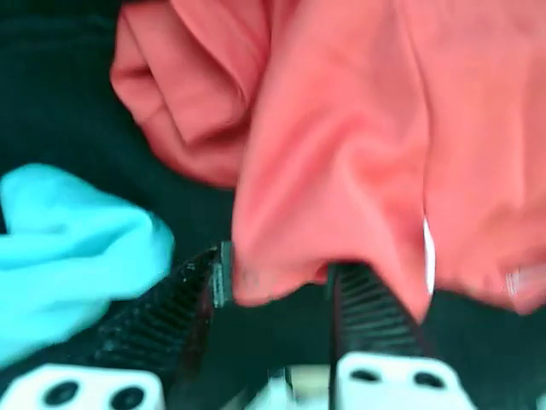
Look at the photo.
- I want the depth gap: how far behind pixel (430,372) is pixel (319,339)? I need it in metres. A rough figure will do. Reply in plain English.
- Pixel (319,339) is farther from the camera than pixel (430,372) by 0.13 m.
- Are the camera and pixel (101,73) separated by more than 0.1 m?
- yes
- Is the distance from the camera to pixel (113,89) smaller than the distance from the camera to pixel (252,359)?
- yes
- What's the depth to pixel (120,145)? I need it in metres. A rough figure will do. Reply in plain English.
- Relative to the camera, pixel (120,145) sits at a depth of 0.19 m.
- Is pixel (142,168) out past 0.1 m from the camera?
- yes
